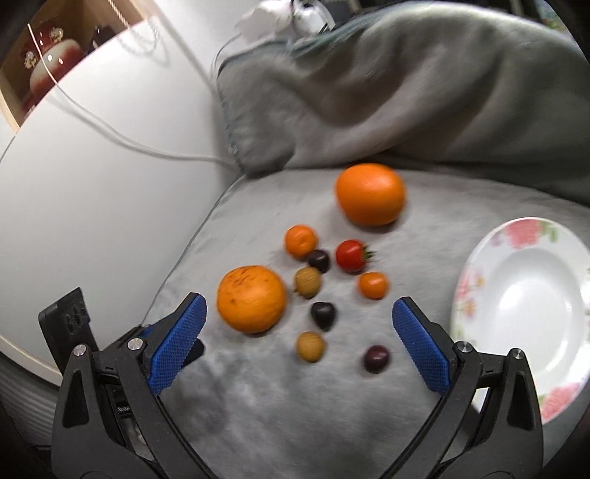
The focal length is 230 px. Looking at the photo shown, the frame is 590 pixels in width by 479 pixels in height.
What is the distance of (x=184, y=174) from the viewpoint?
0.357 metres

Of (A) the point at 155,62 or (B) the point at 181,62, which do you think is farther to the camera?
(B) the point at 181,62

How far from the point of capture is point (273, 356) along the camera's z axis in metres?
0.198

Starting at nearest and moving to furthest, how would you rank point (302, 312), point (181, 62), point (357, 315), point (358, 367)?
point (358, 367) → point (357, 315) → point (302, 312) → point (181, 62)

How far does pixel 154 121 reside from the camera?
287mm

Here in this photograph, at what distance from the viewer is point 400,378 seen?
0.463 ft

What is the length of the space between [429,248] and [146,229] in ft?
1.307

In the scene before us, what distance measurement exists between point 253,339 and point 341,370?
0.099 metres

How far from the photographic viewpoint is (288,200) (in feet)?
1.071

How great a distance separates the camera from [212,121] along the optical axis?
0.372m

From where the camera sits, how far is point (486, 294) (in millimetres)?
133

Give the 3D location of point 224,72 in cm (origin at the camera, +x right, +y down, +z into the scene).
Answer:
(-12.1, -26.5, 29.2)

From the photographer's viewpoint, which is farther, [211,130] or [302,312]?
[211,130]

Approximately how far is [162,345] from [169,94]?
39.5cm

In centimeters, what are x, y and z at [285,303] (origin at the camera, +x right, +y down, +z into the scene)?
(-1.2, 6.9, 21.5)

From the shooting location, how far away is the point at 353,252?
8.13 inches

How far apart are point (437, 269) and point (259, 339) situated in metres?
0.189
